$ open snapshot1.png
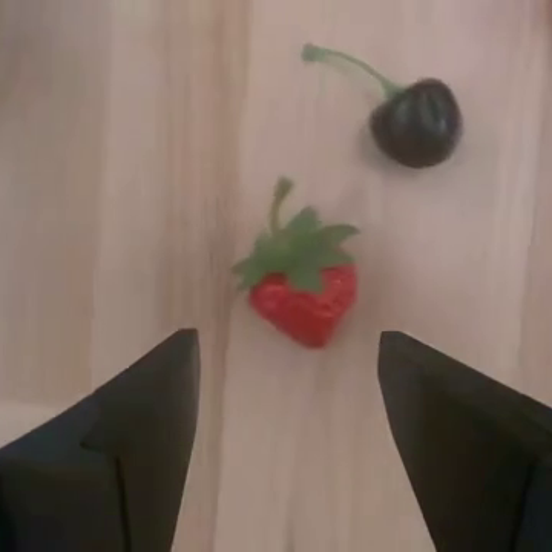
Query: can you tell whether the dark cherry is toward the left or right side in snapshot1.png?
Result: right
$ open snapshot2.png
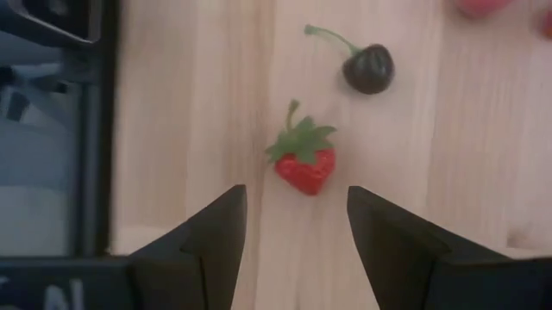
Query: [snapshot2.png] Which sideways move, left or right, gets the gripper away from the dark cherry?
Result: left
